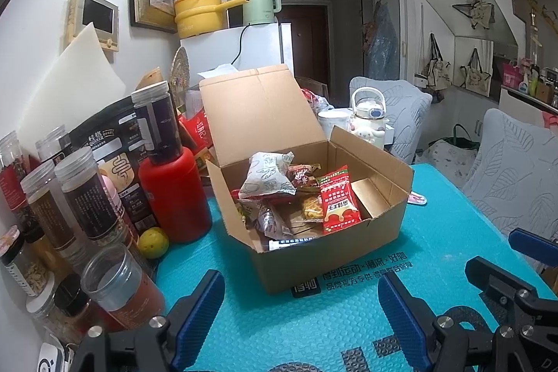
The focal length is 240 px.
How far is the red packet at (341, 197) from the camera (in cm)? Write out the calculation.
Real size ≈ 5.4 cm
Edges: (321, 203), (354, 194)
Size in the image = √((354 − 321)² + (203 − 194)²) = 34 px
Depth = focal length × real size ÷ size in the image = 240 × 5.4 ÷ 34 = 38.1 cm
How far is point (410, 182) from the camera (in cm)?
32.2
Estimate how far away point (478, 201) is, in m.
0.598
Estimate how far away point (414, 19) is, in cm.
134.0
